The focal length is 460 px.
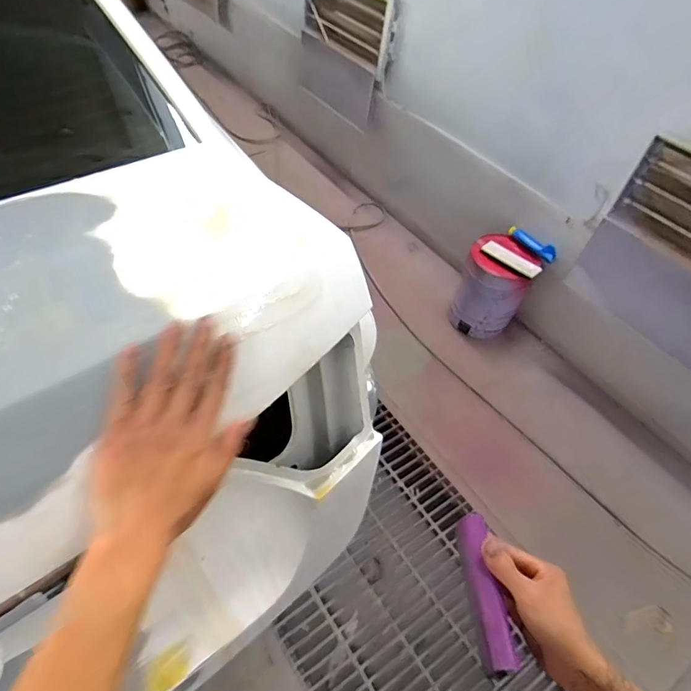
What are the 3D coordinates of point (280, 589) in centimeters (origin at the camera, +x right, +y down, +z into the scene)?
(-7.7, 28.6, 52.0)

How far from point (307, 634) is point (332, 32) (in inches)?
94.70

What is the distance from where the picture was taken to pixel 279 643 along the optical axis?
1.201 metres

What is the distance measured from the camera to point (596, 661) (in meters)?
0.404

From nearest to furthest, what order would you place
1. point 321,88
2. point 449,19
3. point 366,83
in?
1. point 449,19
2. point 366,83
3. point 321,88

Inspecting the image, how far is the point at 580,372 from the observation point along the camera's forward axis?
1.759 metres

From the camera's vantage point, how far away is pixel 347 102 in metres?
2.180

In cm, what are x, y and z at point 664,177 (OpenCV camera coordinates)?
(82.7, -43.5, 129.2)

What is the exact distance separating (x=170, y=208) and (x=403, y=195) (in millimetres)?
1821

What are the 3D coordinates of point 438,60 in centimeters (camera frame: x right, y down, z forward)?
(35.7, -112.4, 191.9)

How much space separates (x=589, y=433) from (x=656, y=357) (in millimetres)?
340

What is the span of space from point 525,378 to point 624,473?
0.466 meters

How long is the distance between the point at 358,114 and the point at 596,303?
1326mm

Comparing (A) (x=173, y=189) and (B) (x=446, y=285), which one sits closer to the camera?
(A) (x=173, y=189)

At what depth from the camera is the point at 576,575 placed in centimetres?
141.1

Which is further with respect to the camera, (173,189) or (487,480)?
(487,480)

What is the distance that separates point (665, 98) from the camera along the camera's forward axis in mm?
1165

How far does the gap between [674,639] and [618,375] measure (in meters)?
0.795

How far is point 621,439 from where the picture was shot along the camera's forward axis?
1.663 metres

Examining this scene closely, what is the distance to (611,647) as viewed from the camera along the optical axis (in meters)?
1.295

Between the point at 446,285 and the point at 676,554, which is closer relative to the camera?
the point at 676,554

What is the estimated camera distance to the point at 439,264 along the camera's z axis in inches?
87.11

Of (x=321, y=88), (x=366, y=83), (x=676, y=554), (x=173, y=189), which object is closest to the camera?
(x=173, y=189)
